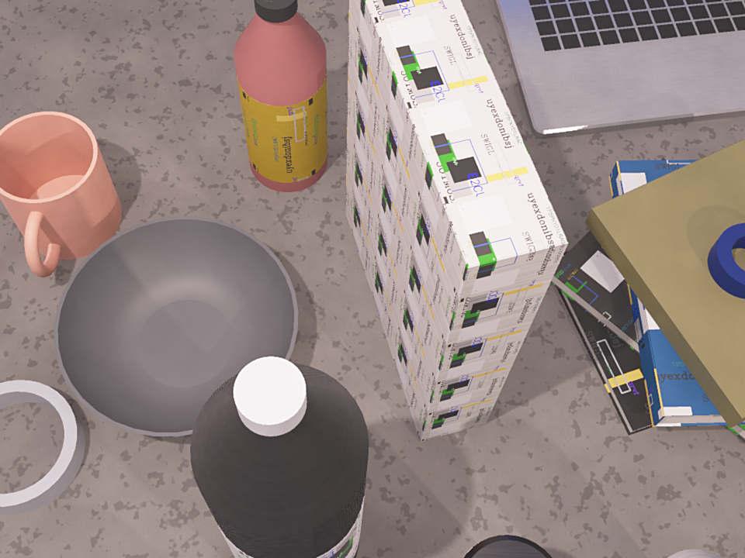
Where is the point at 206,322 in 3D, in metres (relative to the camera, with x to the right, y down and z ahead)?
(-0.132, 0.035, 0.734)

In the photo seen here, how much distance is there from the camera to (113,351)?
0.71 meters

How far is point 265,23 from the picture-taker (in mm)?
645

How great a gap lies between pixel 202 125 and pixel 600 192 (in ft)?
1.17

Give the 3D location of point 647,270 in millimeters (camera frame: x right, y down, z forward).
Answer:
(204, -7, 688)

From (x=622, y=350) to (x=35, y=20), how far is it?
2.012 ft

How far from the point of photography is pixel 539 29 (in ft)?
2.86

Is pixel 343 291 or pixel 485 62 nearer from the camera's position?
pixel 485 62

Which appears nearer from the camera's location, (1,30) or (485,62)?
(485,62)

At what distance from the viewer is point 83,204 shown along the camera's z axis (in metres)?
0.71

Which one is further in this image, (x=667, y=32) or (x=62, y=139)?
(x=667, y=32)

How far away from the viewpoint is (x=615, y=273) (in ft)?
2.43

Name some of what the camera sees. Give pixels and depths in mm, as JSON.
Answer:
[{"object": "bowl", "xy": [171, 321], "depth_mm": 734}, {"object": "bottle", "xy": [282, 462], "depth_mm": 409}]

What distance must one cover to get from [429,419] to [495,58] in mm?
384

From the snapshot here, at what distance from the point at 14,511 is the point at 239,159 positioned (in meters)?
0.34

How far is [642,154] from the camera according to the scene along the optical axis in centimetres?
82.7

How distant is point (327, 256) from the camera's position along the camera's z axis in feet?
2.52

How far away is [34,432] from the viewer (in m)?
0.69
